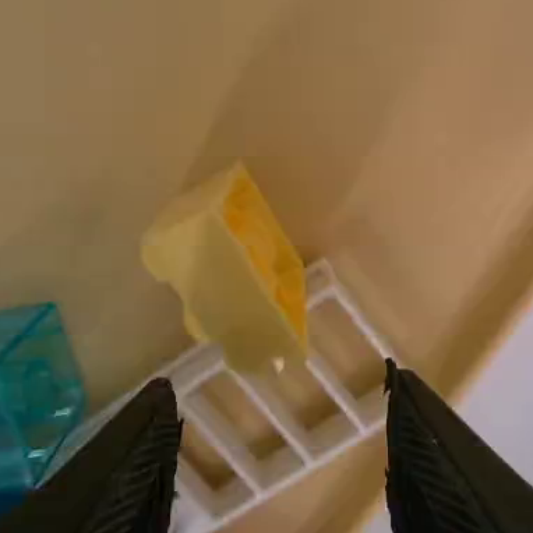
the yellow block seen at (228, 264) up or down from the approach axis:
up
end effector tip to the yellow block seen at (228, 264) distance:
27 millimeters
